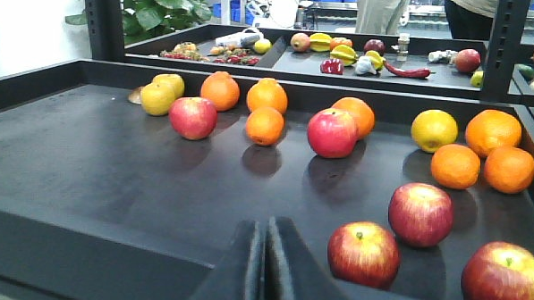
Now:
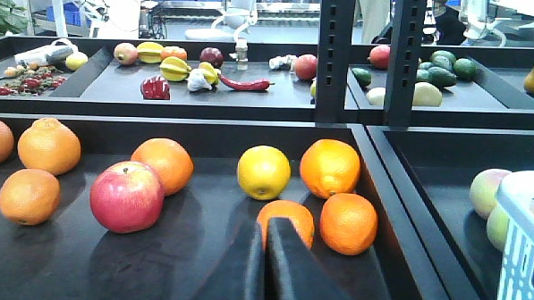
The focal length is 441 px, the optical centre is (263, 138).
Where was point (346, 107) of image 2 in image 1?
[510, 92]
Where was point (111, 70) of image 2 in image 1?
[287, 55]
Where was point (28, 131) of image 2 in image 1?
[255, 86]
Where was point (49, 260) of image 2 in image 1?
[281, 165]
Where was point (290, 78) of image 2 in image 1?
[448, 70]
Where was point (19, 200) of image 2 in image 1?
[261, 126]
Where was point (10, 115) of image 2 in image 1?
[236, 76]
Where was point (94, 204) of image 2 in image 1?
[311, 134]
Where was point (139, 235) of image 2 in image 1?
[338, 161]
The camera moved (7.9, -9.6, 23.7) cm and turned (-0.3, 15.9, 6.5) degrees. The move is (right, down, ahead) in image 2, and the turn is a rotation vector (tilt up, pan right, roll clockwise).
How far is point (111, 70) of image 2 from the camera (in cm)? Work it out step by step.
Same point in image 1: (287, 55)
Lens distortion: small
Without the rotation = (287, 55) rotated by (0.3, -15.9, -6.5) degrees = (153, 55)
Disparity in x = 153 - 111 = 42 px
Pixels from centre = 153 - 263 = -110 px
Depth = (focal length · move right - pixels from centre · move ahead) / disparity = (441 · 7.9 - (-110) · 23.7) / 42 = (3483.9 - (-2607)) / 42 = 6090.9 / 42 = 145.0 cm
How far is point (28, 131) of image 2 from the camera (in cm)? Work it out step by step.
Same point in image 1: (255, 86)
Lens distortion: small
Without the rotation = (255, 86) rotated by (0.3, -15.9, -6.5) degrees = (122, 90)
Disparity in x = 122 - 28 = 94 px
Pixels from centre = 122 - 263 = -141 px
Depth = (focal length · move right - pixels from centre · move ahead) / disparity = (441 · 7.9 - (-141) · 23.7) / 94 = (3483.9 - (-3341.7)) / 94 = 6825.6 / 94 = 72.6 cm
